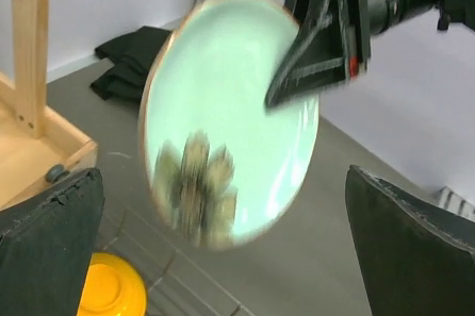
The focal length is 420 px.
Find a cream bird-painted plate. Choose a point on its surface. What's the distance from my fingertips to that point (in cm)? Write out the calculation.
Where the fingertips would meet: pixel (222, 176), depth ≈ 14.9 cm
Cream bird-painted plate: pixel (227, 160), depth ≈ 35.1 cm
Ahead = object depth − fingertip depth = 35.1 − 14.9 = 20.2 cm
Right of the fingertips ≈ 0.6 cm
Down from the fingertips ≈ 1.2 cm
Total distance = √(ahead² + right² + down²) = √(20.2² + 0.6² + 1.2²) = 20.2 cm
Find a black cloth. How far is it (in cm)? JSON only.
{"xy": [132, 52], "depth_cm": 82.6}
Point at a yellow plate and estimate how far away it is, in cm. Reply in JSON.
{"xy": [113, 303], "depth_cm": 48.3}
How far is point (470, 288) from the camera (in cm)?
7.2
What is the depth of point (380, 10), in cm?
36.7
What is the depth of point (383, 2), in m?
0.368
